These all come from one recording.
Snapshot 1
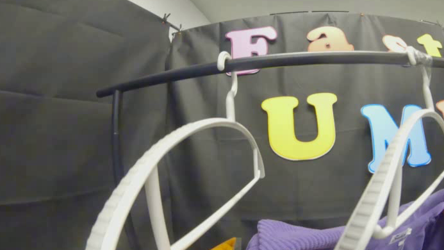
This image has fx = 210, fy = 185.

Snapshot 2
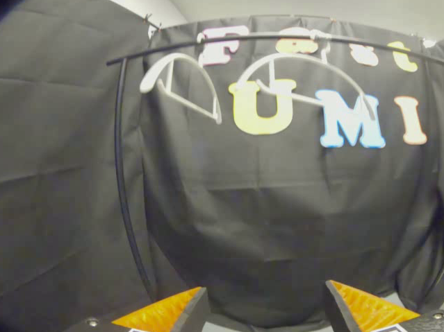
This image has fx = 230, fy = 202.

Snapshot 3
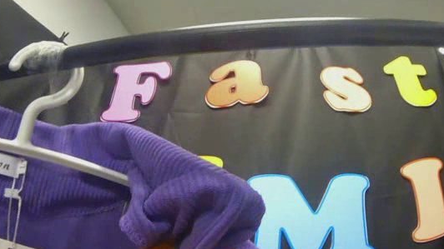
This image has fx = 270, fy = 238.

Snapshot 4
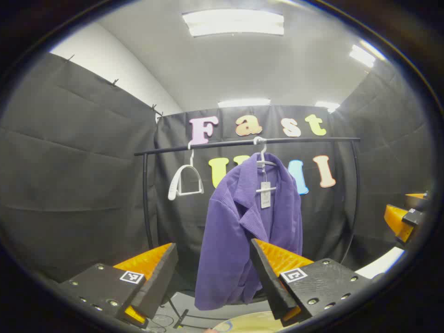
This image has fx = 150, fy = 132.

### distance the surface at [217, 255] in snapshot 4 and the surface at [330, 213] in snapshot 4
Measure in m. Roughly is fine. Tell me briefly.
Somewhere around 0.97 m.

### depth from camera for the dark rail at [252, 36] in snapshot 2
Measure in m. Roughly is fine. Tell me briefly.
It's about 0.37 m away.

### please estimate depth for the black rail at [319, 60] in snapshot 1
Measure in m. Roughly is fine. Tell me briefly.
Maybe 0.21 m.

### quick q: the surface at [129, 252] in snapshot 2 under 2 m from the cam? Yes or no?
Yes.

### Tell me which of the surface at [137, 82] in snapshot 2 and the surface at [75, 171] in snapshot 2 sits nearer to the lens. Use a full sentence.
It looks like the surface at [75, 171] in snapshot 2 is nearer.

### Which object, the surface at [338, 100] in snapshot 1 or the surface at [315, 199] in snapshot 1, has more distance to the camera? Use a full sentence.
The surface at [338, 100] in snapshot 1 is the more distant one.

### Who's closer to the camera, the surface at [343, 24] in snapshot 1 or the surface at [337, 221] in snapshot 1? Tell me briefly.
Going with the surface at [337, 221] in snapshot 1.

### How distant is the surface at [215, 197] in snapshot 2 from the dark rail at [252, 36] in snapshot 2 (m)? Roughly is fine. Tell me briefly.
Straight line: 0.69 m.

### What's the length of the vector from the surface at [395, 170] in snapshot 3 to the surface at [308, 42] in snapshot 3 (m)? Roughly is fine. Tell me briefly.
Roughly 0.72 m in a straight line.

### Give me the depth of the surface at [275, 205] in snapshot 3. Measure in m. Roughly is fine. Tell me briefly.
Maybe 0.66 m.

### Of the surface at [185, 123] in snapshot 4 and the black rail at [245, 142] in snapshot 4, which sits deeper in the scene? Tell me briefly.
The surface at [185, 123] in snapshot 4 sits farther back.

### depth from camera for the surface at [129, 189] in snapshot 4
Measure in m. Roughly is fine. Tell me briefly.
About 0.93 m.

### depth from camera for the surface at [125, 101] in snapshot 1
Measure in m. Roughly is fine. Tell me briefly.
The depth is 0.87 m.

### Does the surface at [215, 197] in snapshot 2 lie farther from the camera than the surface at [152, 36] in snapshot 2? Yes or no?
No.

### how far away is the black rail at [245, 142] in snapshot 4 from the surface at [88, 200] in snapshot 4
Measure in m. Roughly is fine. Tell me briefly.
It comes to 0.92 m.

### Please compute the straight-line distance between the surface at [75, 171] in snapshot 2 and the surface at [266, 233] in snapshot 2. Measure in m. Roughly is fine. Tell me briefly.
Roughly 0.84 m in a straight line.

